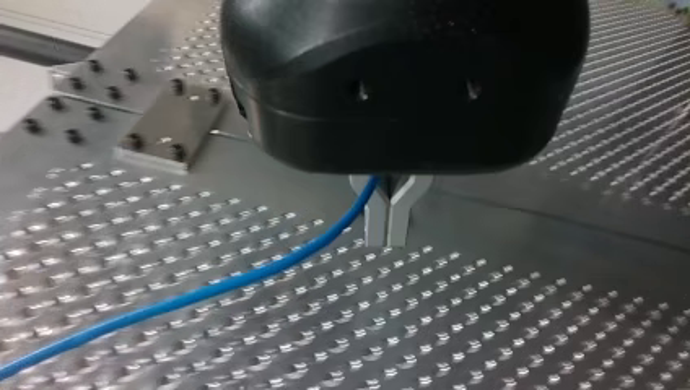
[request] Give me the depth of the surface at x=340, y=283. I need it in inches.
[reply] 12.3 inches.
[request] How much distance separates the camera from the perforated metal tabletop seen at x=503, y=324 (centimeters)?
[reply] 31.8 centimeters.
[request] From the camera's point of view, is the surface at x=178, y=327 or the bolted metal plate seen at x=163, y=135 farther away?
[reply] The bolted metal plate seen at x=163, y=135.
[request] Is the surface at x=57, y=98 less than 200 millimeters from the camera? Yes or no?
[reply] No.
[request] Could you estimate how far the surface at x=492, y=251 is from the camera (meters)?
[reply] 0.363 meters.
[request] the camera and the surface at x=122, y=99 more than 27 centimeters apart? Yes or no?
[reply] Yes.
